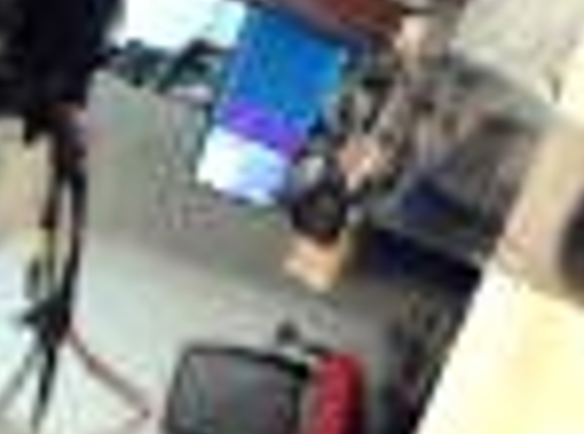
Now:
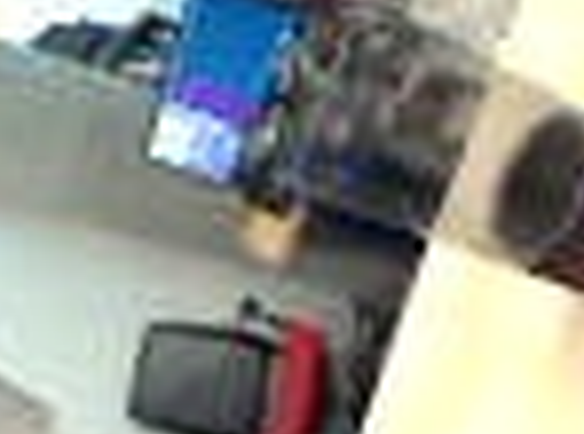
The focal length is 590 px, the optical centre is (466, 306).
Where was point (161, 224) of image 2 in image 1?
[204, 246]
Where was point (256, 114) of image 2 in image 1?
[304, 143]
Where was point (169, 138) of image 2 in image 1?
[216, 161]
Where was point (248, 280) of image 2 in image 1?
[290, 304]
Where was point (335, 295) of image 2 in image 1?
[370, 324]
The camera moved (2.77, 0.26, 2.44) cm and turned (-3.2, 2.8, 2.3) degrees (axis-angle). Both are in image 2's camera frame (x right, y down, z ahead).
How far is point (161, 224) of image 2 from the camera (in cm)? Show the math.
Match in image 1: (204, 246)
Lens distortion: too large to triangulate
Depth ≈ 234.3 cm
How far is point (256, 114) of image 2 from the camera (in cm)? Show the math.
Match in image 1: (304, 143)
Lens distortion: too large to triangulate
Depth ≈ 185.0 cm
